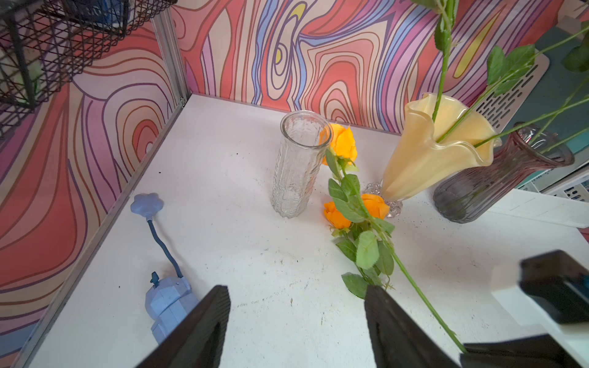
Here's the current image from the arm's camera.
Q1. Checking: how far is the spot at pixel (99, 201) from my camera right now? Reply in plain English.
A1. Seen from the camera, the spot at pixel (99, 201) lies at a depth of 39.4 cm.

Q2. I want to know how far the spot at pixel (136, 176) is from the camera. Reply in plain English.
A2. The estimated depth of the spot at pixel (136, 176) from the camera is 45.3 cm.

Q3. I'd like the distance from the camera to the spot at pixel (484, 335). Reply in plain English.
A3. The depth at the spot at pixel (484, 335) is 36.3 cm.

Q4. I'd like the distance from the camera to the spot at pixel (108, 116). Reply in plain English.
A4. The spot at pixel (108, 116) has a depth from the camera of 38.4 cm.

